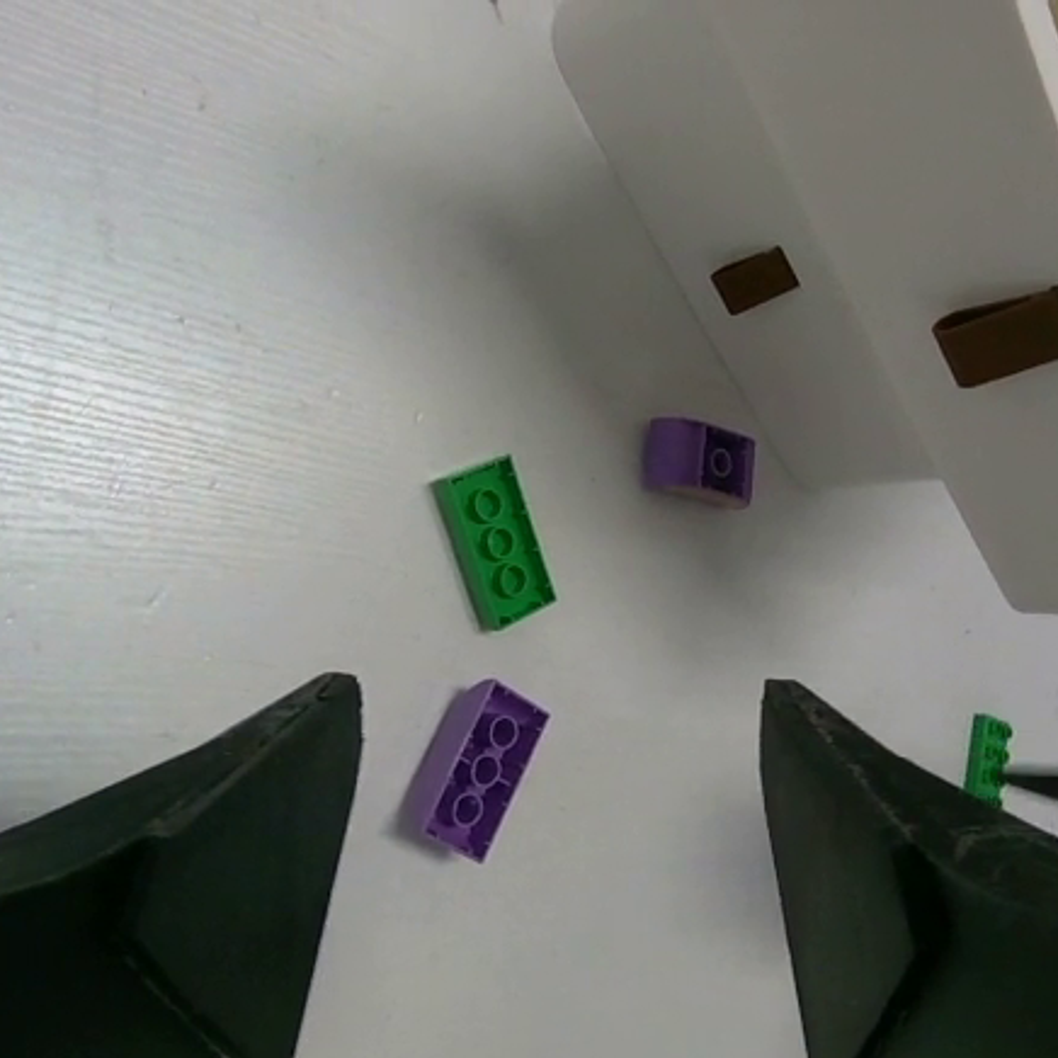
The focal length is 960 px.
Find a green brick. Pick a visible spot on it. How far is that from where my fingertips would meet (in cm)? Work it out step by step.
Where the fingertips would meet: pixel (556, 699), depth ≈ 14.9 cm
Green brick: pixel (481, 503), depth ≈ 37.9 cm
Forward = object depth - fingertip depth = 37.9 - 14.9 = 23.0 cm
Right of the fingertips ≈ -3.8 cm
Down from the fingertips ≈ -5.2 cm
Total distance = √(forward² + right² + down²) = √(23.0² + (-3.8)² + (-5.2)²) = 23.9 cm
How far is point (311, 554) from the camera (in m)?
0.341
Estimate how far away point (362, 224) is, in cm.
35.4
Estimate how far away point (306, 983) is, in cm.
12.4
